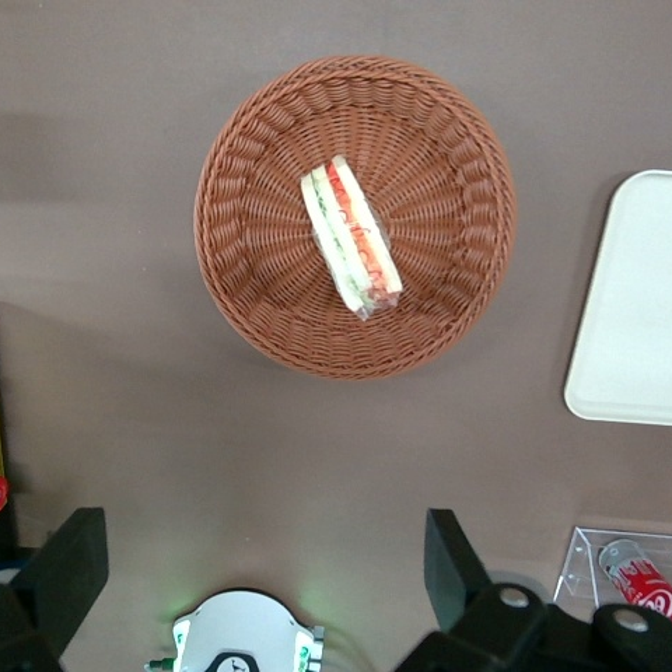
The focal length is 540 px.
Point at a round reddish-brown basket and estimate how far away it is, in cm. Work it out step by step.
Pixel: (426, 157)
Edge pixels: (354, 56), (354, 378)
Size in the image = 378 - 56 = 322 px
Physical size ~ 29.0 cm
Depth = focal length * physical size / size in the image = 540 * 29.0 / 322 = 48.6 cm
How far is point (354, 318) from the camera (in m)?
0.569
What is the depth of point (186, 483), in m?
0.658
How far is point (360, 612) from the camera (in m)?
0.714
